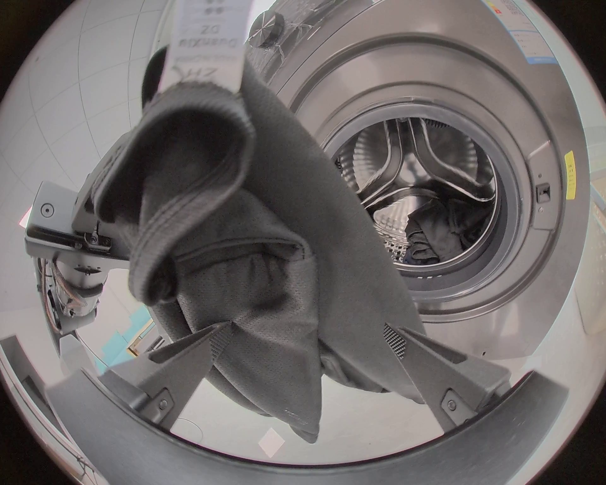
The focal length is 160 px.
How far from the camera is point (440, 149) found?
297 mm

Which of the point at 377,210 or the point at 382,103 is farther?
the point at 377,210

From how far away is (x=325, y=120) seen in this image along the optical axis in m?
0.184

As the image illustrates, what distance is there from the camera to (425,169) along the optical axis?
1.121 ft

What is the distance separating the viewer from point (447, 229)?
277 mm

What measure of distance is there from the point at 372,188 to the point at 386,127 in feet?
0.625

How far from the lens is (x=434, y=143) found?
29.9 centimetres

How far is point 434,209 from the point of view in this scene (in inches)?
12.48

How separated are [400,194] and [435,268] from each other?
0.852ft

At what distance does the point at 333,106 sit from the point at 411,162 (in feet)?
1.043

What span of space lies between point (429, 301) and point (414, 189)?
31.7 cm

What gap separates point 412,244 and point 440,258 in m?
0.071

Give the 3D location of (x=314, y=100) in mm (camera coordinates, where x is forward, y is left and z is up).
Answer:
(171, -15, 182)

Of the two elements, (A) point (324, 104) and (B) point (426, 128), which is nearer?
(A) point (324, 104)

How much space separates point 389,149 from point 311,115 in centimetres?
30.0

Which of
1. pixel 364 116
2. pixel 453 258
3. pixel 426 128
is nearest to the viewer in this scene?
pixel 364 116

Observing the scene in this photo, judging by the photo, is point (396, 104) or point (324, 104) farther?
point (324, 104)

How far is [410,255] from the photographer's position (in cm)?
35.9

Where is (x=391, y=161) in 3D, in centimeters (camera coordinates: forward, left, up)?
(39.1, -24.2, 22.3)

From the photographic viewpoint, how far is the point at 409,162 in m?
0.362

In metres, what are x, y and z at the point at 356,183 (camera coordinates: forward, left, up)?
(0.524, -0.179, 0.197)

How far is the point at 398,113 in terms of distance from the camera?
12.9 centimetres

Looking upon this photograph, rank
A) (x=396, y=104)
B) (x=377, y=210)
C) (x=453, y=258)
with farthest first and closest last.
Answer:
(x=377, y=210)
(x=453, y=258)
(x=396, y=104)
